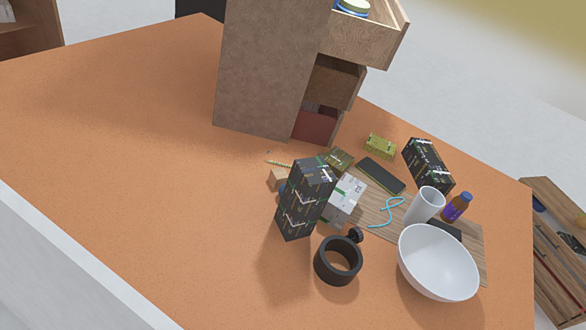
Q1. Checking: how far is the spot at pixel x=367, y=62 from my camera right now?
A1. 83.2 cm.

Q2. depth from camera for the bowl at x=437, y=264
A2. It's 80.6 cm away.

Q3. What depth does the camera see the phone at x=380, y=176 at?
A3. That's 98.6 cm.

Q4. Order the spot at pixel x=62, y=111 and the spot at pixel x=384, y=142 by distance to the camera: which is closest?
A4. It looks like the spot at pixel x=62, y=111 is nearer.

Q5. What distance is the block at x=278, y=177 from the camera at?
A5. I'd estimate 83.7 cm.

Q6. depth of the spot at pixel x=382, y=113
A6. 127.4 cm, roughly.

